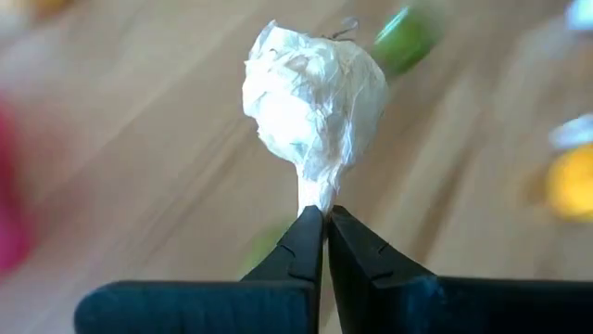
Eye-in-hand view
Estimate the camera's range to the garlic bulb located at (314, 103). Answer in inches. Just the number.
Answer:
3.9
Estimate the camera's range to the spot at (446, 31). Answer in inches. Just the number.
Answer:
12.6
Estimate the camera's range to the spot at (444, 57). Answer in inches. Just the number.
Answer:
12.0
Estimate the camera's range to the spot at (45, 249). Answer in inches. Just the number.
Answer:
6.5
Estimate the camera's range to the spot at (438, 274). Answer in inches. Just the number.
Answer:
8.8
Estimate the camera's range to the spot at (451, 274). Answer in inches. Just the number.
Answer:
8.9
